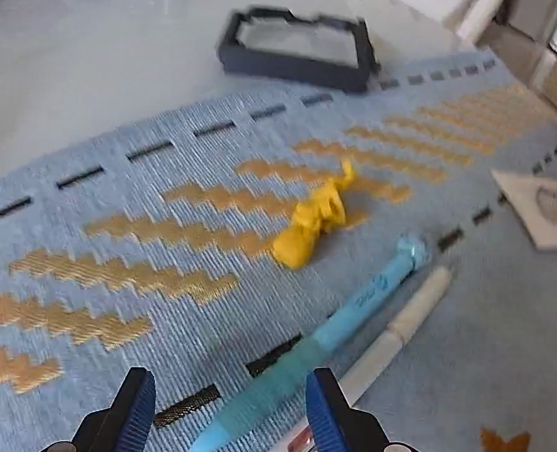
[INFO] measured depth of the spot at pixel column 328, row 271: 172 mm
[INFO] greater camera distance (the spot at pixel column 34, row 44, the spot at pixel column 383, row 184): the spot at pixel column 34, row 44
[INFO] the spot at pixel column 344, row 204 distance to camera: 200 mm
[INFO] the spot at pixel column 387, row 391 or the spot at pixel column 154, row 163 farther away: the spot at pixel column 154, row 163
